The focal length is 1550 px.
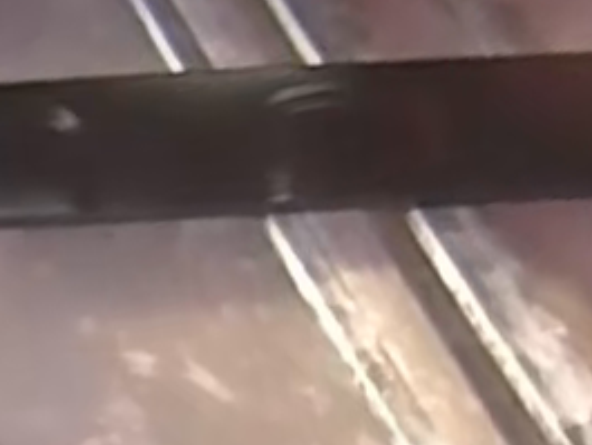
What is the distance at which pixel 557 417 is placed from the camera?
3.715 feet

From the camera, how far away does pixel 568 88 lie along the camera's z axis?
1.199m

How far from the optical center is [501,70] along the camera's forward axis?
1206 millimetres

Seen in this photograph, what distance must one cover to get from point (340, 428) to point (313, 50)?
1.187ft

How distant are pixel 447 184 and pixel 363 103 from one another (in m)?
0.089

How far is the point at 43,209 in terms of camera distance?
1135 millimetres

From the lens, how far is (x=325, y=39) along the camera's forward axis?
4.202 feet

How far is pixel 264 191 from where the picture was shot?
1.156 m

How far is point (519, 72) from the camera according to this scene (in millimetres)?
1210

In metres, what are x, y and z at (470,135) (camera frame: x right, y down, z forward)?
(0.131, -0.066, 1.188)

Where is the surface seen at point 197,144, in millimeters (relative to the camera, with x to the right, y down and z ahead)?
(-75, -59, 1170)

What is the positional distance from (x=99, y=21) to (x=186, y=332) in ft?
1.097

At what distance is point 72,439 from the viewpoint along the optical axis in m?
1.411

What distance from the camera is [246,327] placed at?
4.838 ft

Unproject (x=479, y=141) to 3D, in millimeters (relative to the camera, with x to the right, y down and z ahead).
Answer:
(138, -61, 1189)
